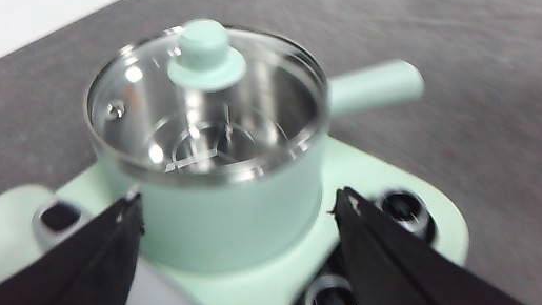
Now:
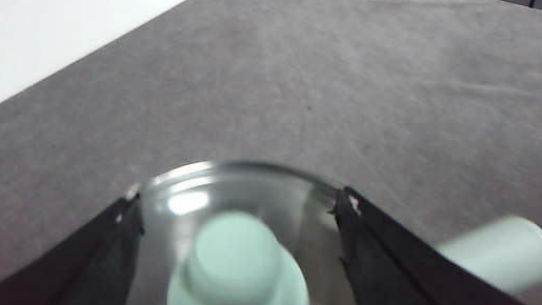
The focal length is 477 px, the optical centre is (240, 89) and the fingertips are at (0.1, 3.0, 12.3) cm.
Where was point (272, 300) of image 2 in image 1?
[223, 64]
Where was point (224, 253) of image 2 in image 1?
[198, 34]
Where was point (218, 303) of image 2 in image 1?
[192, 53]
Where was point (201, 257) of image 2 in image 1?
[186, 34]
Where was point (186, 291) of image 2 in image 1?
[178, 64]
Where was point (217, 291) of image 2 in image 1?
[192, 45]
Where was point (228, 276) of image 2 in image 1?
[199, 43]
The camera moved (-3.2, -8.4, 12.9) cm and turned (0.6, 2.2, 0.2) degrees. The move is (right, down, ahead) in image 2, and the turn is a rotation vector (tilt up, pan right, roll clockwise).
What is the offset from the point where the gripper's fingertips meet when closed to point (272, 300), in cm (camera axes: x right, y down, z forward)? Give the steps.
Match in image 1: (223, 64)
Lens distortion: small
Corrected for the turn = (223, 64) rotated by (-0.6, -2.2, -0.2) degrees = (205, 69)
Parallax in y = 69 - 300 = -231 px
Pixels from centre = 69 - 89 = -20 px
Depth = (focal length · move down - pixels from centre · move ahead) / parallax = (477 · (-8.4) - (-20) · 12.9) / (-231) = (-4006.8 - (-258)) / (-231) = -3748.8 / (-231) = 16.2 cm
Right of the camera = (x - centre x) · depth / focal length = (272 - 240) · 16.2 / 477 = 1.1 cm
Down from the camera = (y - centre y) · depth / focal length = (300 - 89) · 16.2 / 477 = 7.2 cm
From the fingertips = (right, down, depth) - fingertips = (1.1, 7.2, 16.2) - (0.1, 3.0, 12.3) = (1.0, 4.2, 3.9) cm
Would the fingertips close on that exact spot? no
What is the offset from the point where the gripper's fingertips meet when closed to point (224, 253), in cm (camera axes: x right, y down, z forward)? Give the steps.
Match in image 1: (198, 34)
Lens distortion: small
Corrected for the turn = (198, 34) rotated by (-0.6, -2.2, -0.2) degrees = (179, 39)
Parallax in y = 39 - 253 = -214 px
Pixels from centre = 39 - 89 = -50 px
Depth = (focal length · move down - pixels from centre · move ahead) / parallax = (477 · (-8.4) - (-50) · 12.9) / (-214) = (-4006.8 - (-645)) / (-214) = -3361.8 / (-214) = 15.7 cm
Right of the camera = (x - centre x) · depth / focal length = (224 - 240) · 15.7 / 477 = -0.5 cm
Down from the camera = (y - centre y) · depth / focal length = (253 - 89) · 15.7 / 477 = 5.4 cm
From the fingertips = (right, down, depth) - fingertips = (-0.5, 5.4, 15.7) - (0.1, 3.0, 12.3) = (-0.6, 2.4, 3.4) cm
Would the fingertips close on that exact spot? no
